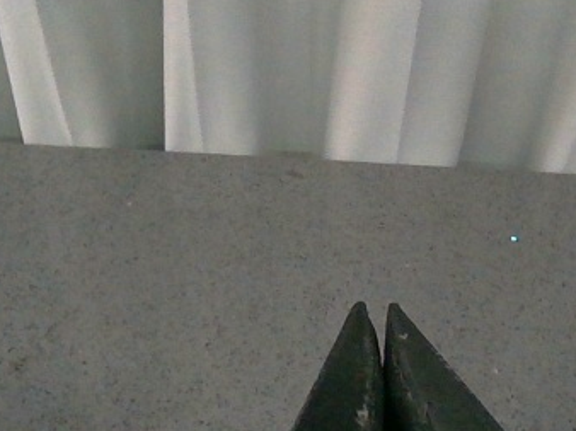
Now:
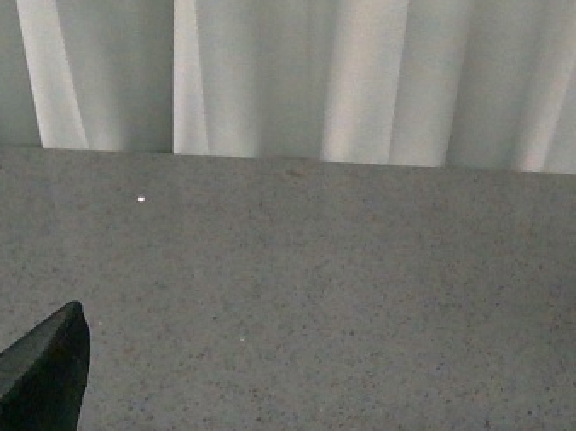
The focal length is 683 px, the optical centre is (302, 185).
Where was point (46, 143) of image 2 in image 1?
[27, 139]
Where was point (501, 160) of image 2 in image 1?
[519, 160]
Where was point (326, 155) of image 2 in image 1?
[329, 154]
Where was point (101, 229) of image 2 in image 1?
[84, 238]
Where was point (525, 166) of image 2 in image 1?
[545, 166]
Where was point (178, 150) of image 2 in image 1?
[169, 147]
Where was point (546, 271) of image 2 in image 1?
[570, 289]
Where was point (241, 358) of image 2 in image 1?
[235, 393]
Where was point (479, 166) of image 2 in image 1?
[494, 165]
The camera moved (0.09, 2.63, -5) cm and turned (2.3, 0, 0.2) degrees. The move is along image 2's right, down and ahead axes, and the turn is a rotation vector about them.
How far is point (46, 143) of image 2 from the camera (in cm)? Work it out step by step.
Same point in image 1: (27, 139)
Lens distortion: small
Corrected for the turn = (27, 139) rotated by (-2.3, 0, -0.2) degrees = (27, 167)
Shift in y = 167 - 143 = 24 px
Pixels from centre = 167 - 185 = -18 px
Depth = (focal length * move down - pixels from centre * move ahead) / shift = (683 * 2.63 - (-18) * (-5)) / 24 = (1796.29 - 90) / 24 = 1706.29 / 24 = 71.1 cm
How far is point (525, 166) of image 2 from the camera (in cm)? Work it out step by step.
Same point in image 1: (545, 166)
Lens distortion: small
Corrected for the turn = (545, 166) rotated by (-2.3, 0, -0.2) degrees = (545, 193)
Shift in y = 193 - 166 = 27 px
Pixels from centre = 193 - 185 = 8 px
Depth = (focal length * move down - pixels from centre * move ahead) / shift = (683 * 2.63 - 8 * (-5)) / 27 = (1796.29 - (-40)) / 27 = 1836.29 / 27 = 68.0 cm
